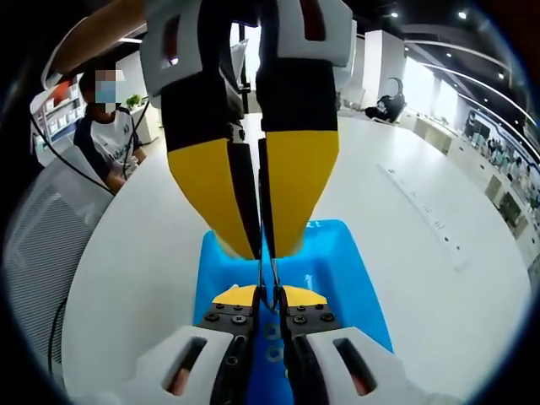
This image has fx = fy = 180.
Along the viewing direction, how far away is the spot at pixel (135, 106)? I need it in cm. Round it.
The camera is 241 cm from the spot at pixel (135, 106).
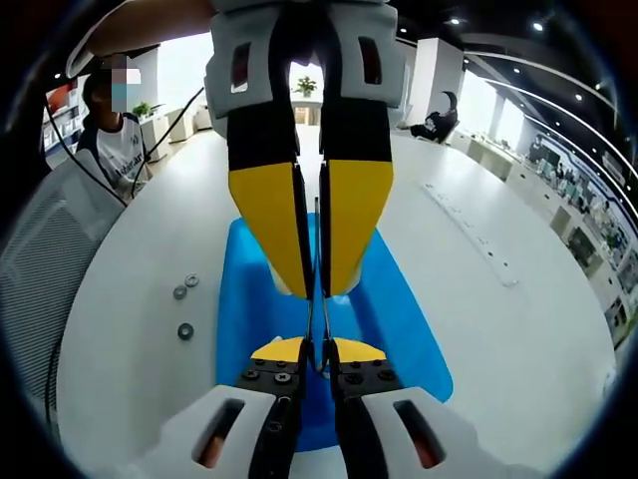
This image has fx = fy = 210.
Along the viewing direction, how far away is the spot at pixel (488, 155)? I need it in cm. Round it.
The camera is 211 cm from the spot at pixel (488, 155).
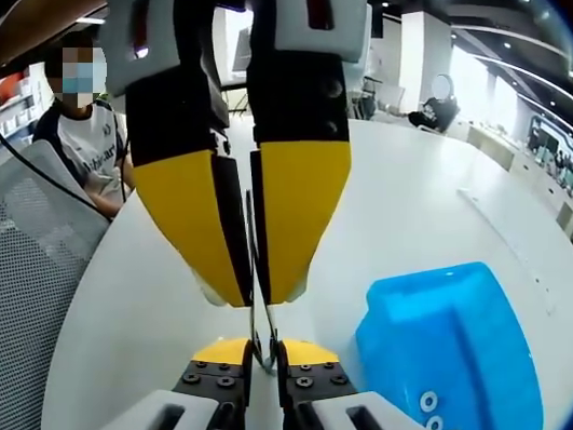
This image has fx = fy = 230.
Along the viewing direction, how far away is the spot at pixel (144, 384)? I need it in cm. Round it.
The camera is 10 cm from the spot at pixel (144, 384).
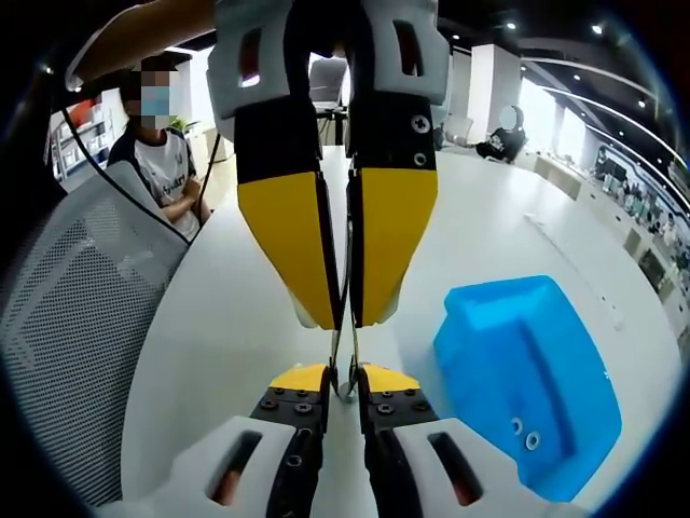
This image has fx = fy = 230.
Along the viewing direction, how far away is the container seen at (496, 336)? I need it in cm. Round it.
The camera is 16 cm from the container seen at (496, 336).
